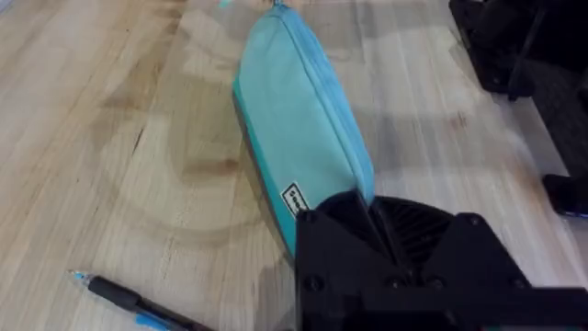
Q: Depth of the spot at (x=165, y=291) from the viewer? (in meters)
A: Around 0.240 m.
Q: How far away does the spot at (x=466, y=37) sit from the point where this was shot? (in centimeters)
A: Around 46.3 cm.
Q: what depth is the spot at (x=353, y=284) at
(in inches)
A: Around 4.4 in.
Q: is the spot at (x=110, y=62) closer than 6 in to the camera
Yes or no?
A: No.
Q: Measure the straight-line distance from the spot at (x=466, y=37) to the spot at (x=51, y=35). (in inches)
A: Around 19.9 in.
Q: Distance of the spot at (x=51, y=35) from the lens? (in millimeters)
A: Around 349 mm.
